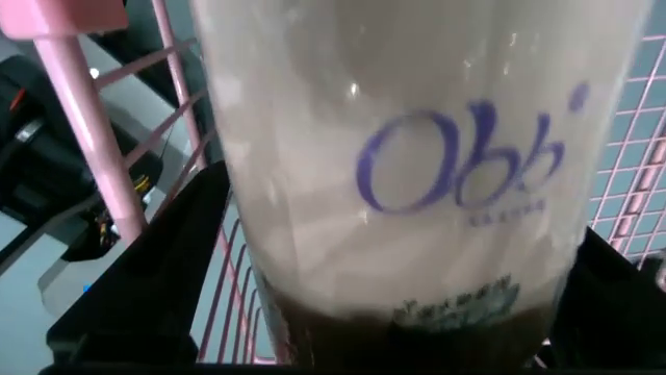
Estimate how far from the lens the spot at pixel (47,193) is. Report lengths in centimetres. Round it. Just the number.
63
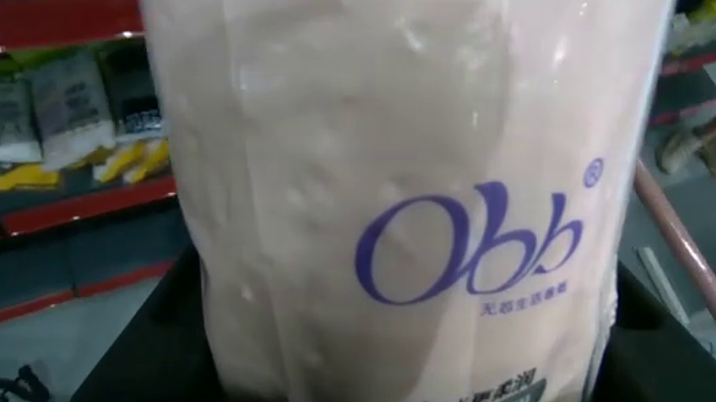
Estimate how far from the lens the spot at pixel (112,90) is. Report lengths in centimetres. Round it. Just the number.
71
